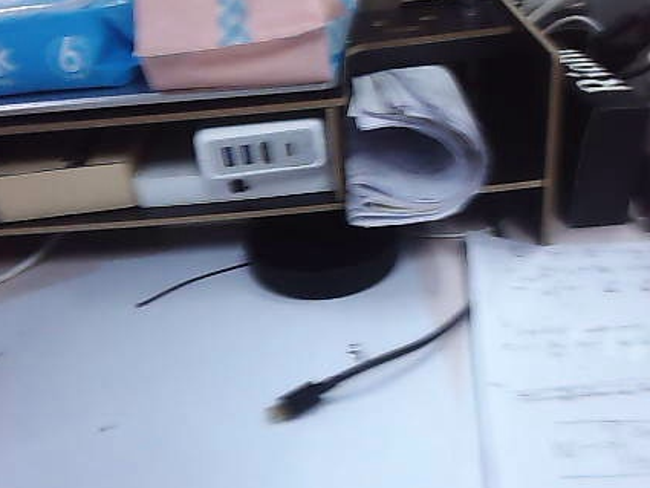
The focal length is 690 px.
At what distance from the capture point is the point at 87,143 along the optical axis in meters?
0.47

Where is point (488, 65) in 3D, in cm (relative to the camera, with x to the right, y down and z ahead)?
(11.9, -13.0, 50.9)

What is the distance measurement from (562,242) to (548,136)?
0.07 meters

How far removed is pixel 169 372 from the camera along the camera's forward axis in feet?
1.22

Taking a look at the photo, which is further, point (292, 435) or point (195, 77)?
point (195, 77)

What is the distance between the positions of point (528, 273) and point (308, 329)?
5.41 inches

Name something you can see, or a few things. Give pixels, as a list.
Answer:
- loose black cable [364, 366]

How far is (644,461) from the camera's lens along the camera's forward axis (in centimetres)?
28.1

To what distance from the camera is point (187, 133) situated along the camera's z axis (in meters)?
0.49

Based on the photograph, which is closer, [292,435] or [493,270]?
[292,435]

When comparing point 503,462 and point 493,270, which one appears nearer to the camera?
point 503,462

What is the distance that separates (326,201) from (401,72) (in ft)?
0.33

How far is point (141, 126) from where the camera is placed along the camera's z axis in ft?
1.58

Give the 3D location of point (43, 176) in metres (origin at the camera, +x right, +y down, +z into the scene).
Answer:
(-0.175, -0.041, 0.441)

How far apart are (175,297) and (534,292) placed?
0.715 feet

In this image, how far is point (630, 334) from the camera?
13.96 inches

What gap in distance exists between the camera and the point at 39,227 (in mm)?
451

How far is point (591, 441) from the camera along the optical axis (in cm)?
29.4
